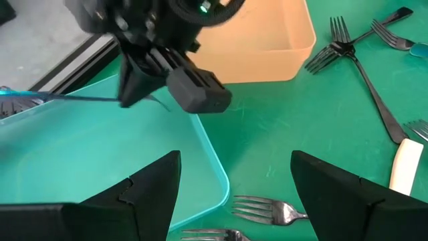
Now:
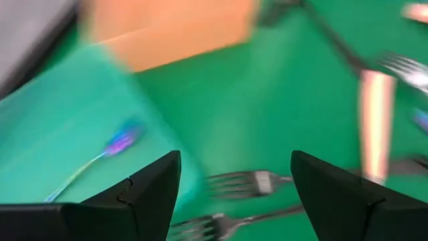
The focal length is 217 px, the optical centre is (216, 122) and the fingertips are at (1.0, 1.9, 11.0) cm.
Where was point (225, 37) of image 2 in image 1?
[280, 74]
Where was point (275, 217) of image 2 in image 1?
out of view
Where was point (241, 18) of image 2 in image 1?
[301, 62]
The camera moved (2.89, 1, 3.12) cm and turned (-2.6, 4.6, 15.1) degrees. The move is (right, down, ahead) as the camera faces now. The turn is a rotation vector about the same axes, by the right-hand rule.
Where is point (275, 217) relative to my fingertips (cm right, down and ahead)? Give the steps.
In image 1: out of view, so can't triangulate
Estimated depth ≈ 19.8 cm
Right of the camera = (x - centre x) × depth / focal length = (275 - 216) × 19.8 / 217 = 5.4 cm
Down from the camera = (y - centre y) × depth / focal length = (217 - 122) × 19.8 / 217 = 8.7 cm
From the fingertips = (right, down, depth) - fingertips = (5.4, 8.7, 19.8) - (1.0, 1.9, 11.0) = (4.4, 6.8, 8.8) cm
Is that point where the fingertips would close? no
